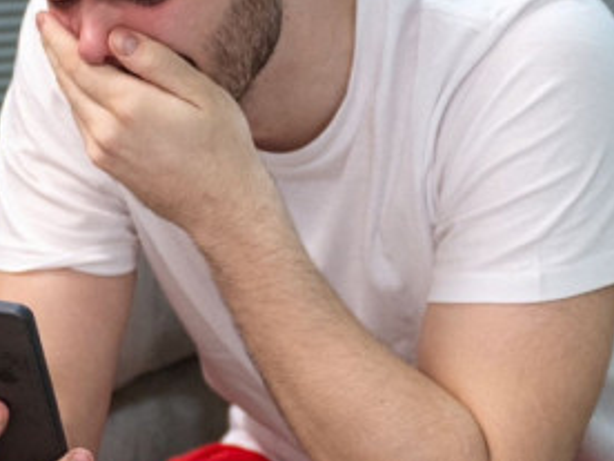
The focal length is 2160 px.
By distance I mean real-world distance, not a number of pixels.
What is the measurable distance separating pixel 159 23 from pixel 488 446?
1.27ft

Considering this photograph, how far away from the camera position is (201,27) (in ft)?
5.21

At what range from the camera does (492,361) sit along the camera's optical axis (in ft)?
5.20

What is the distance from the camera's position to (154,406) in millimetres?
2216

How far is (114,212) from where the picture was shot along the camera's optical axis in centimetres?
177

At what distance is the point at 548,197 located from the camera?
5.30ft

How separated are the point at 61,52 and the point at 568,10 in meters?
0.40

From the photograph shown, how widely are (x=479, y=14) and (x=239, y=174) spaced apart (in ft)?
0.86

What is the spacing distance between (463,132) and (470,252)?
0.10 meters

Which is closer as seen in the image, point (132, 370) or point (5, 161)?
point (5, 161)

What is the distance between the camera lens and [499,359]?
5.20 feet

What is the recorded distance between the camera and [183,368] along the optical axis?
90.0 inches

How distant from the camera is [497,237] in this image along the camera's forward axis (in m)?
1.61

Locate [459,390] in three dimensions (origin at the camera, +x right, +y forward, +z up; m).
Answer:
(0.11, 1.59, -0.12)

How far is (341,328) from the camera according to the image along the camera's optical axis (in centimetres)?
156

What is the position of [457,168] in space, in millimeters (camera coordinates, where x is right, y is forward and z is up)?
(115, 1668, 48)

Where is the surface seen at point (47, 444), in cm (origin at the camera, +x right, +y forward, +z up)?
(-18, 152, -15)

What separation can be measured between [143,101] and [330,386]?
244mm

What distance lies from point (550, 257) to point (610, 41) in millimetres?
195

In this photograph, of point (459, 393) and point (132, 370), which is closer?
point (459, 393)
